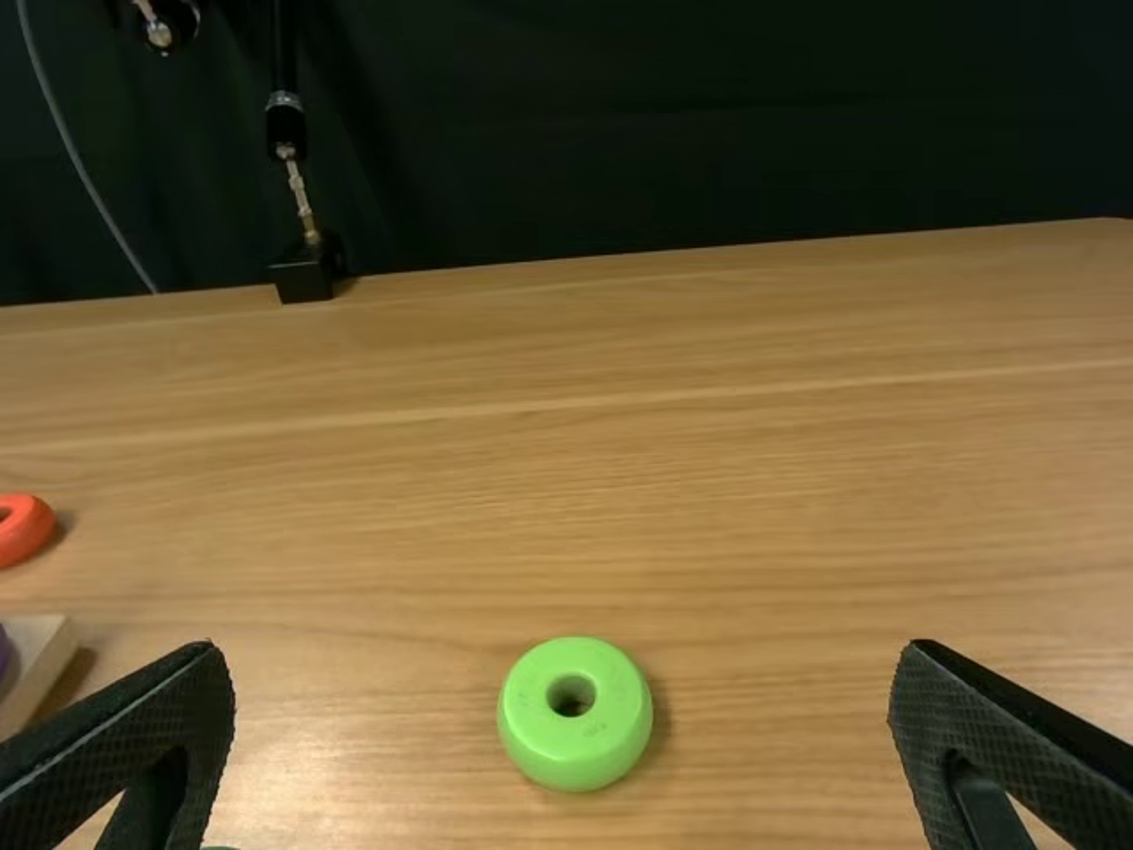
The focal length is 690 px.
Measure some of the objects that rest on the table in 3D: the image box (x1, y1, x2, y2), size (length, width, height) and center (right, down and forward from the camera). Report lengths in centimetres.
1. green wooden ring: [497, 636, 653, 792], [5.0, 4.8, 2.1], [0.4, 10.3, 23.8] cm

